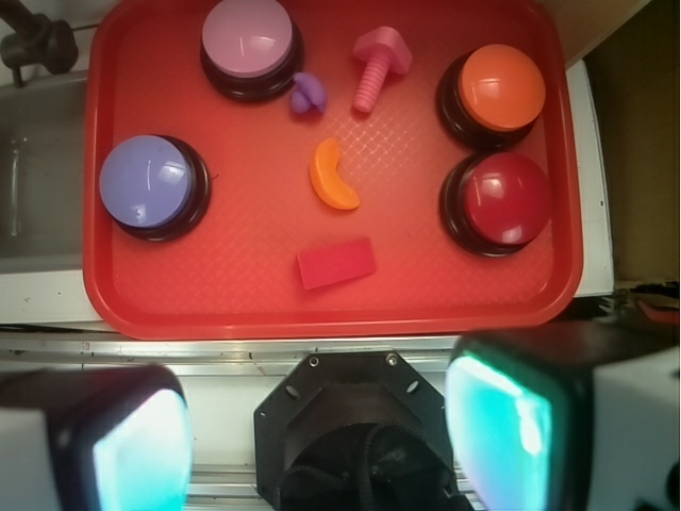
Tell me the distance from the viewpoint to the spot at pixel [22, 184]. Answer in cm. Around 29.7 centimeters.
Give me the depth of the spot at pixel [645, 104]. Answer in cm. 26.3 centimeters, roughly.
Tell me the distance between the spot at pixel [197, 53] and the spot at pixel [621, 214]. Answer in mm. The distance is about 402 millimeters.
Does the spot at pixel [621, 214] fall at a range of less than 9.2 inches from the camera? no
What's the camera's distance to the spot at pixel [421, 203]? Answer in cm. Its depth is about 29.3 centimeters.
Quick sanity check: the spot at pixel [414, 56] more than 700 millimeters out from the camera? no
